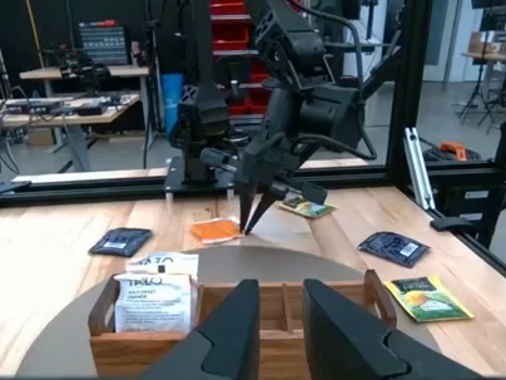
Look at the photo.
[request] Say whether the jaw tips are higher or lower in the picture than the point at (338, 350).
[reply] higher
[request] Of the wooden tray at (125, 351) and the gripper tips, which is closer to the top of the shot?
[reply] the gripper tips
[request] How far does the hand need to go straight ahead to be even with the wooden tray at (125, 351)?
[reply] 17.3cm
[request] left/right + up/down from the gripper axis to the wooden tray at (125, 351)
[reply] 10.6cm left, then 14.6cm down
